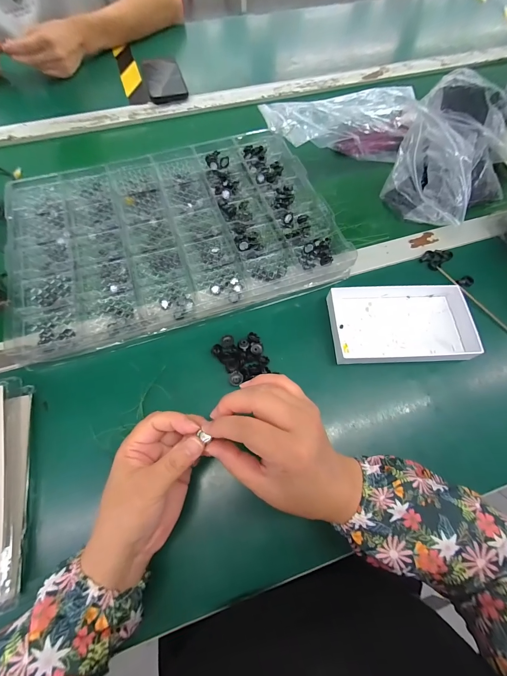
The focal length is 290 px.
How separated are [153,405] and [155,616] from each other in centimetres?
19.2

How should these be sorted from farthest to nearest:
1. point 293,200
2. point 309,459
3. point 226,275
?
point 293,200 > point 226,275 > point 309,459

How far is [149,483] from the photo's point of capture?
21.2 centimetres

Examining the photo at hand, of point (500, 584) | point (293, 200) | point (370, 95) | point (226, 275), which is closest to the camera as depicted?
point (500, 584)

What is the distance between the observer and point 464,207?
16.45 inches

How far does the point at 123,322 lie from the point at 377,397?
12.92 inches

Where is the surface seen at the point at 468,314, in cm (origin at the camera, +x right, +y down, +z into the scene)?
(27.9, -3.1, 38.0)

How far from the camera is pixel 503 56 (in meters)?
0.662

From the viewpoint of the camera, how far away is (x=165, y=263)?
411mm

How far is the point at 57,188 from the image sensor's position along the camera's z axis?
45.8 centimetres

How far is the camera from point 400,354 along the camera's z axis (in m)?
0.374

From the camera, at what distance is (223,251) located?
423 mm

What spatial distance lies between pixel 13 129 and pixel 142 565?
0.727 m

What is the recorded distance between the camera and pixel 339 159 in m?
0.548

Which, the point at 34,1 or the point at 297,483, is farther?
the point at 34,1

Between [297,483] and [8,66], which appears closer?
[297,483]

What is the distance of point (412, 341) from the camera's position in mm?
385

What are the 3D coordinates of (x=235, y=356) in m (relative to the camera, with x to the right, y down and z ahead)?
(-0.022, 0.023, 0.364)

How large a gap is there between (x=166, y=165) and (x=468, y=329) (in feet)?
1.699

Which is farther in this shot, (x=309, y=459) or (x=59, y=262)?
(x=59, y=262)

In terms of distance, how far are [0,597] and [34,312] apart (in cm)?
28.4

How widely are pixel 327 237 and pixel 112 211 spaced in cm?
32.7

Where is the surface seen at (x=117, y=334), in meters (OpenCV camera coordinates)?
(-0.170, -0.004, 0.368)
